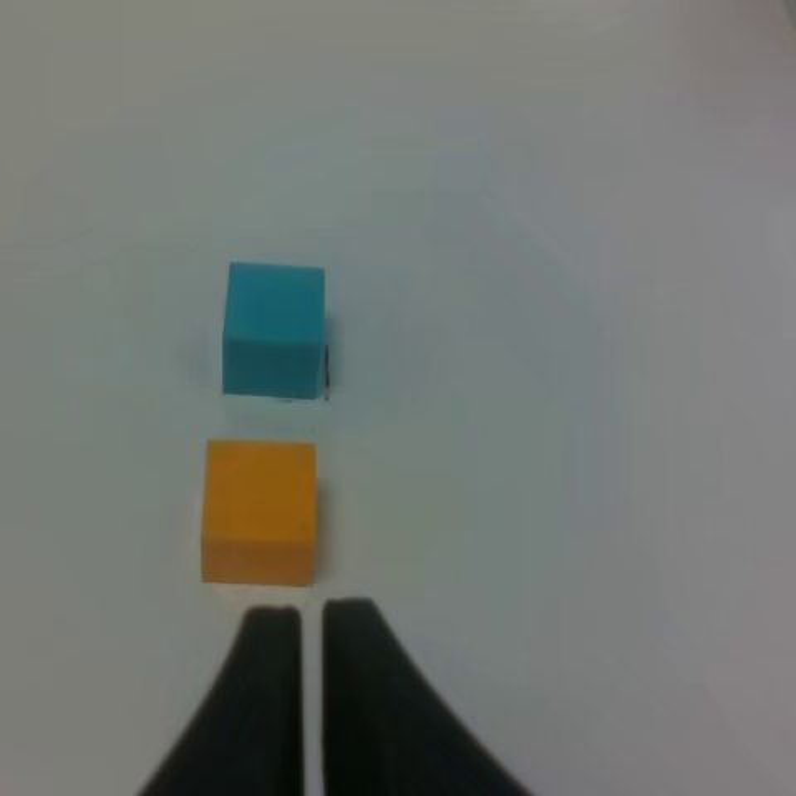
[request] Moving sideways at a steady speed, the orange block at 259,504 would exit the picture quickest by heading which way, right or left?
[reply] left
[request] If arms enter from the left and right edges of the photo and the nearer arm always does the grasp, should the left arm take the orange block at 259,504?
[reply] yes
